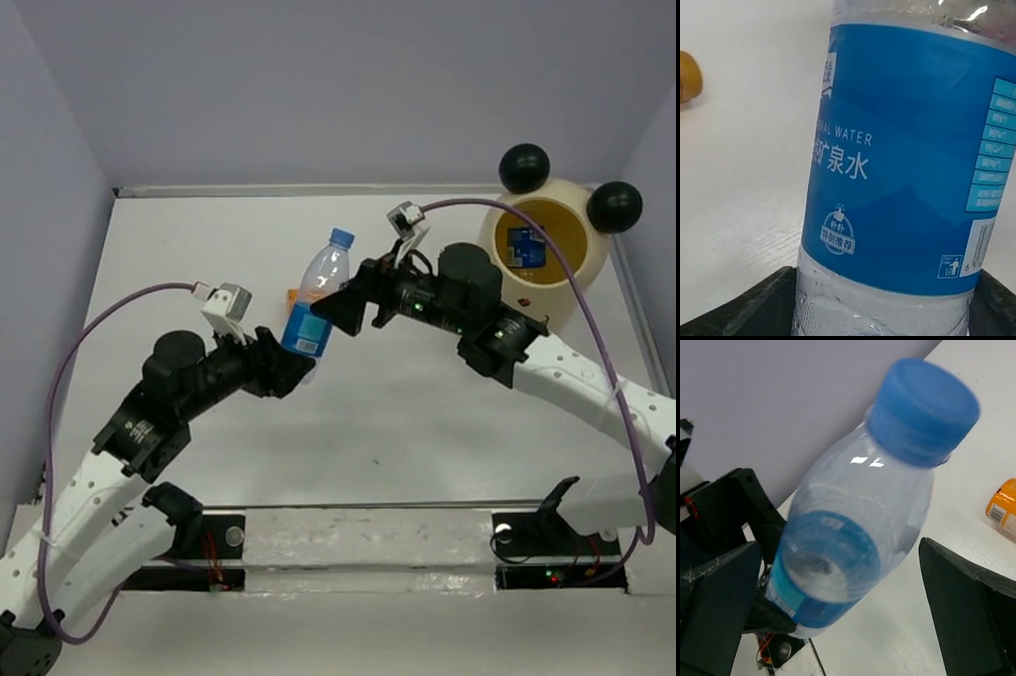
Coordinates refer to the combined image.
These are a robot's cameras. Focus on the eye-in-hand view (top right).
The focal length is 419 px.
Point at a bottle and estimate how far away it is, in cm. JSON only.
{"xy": [908, 176], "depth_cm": 10.2}
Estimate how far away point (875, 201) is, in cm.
10.4
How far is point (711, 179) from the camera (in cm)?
35.7
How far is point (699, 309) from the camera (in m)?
0.317
